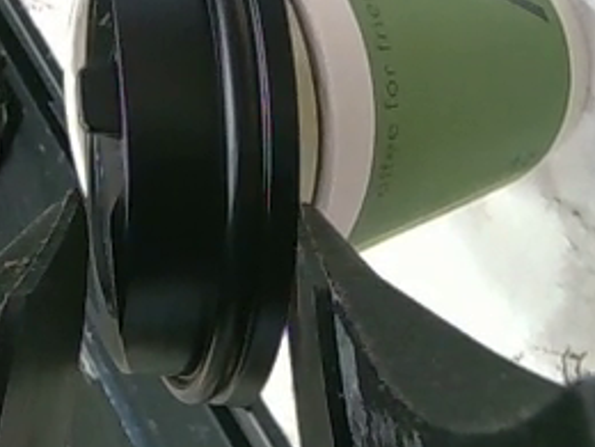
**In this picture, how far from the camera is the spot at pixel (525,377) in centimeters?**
8.1cm

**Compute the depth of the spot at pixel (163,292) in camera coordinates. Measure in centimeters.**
14.8cm

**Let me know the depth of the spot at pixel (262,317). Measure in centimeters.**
15.3cm

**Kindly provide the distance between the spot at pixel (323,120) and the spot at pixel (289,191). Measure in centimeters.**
1.5cm

